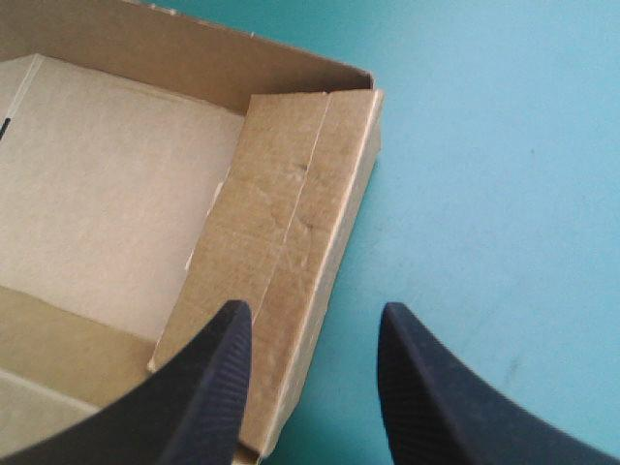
which farther the point at (308,373) vs the point at (573,443): The point at (308,373).
direct distance the point at (448,338)–the point at (461,42): 208 millimeters.
the point at (600,26) to the point at (308,373) straight line: 314 millimeters.
3D dist the point at (444,421) to the point at (170,286): 282 millimeters.
the point at (461,42) distance to camera: 347 millimeters.
shallower of the point at (448,338) and the point at (444,421): The point at (444,421).
estimated depth of the point at (600,26): 339 millimeters.
